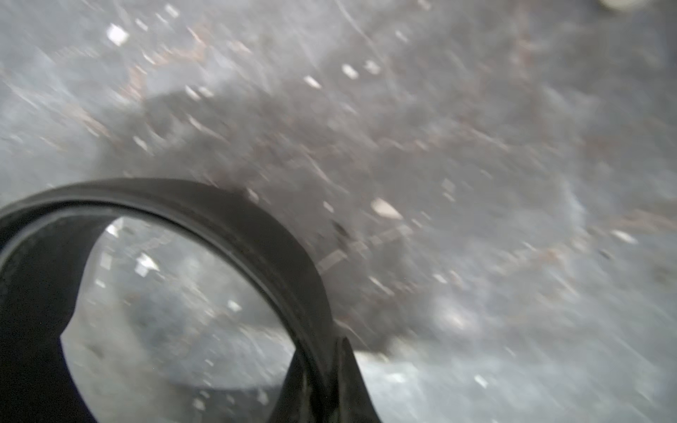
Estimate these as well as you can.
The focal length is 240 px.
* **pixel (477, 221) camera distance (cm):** 8
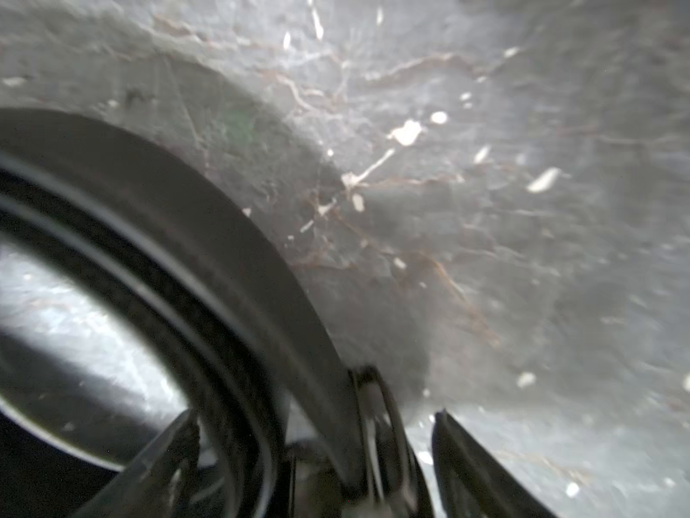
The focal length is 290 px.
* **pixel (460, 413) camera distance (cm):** 11
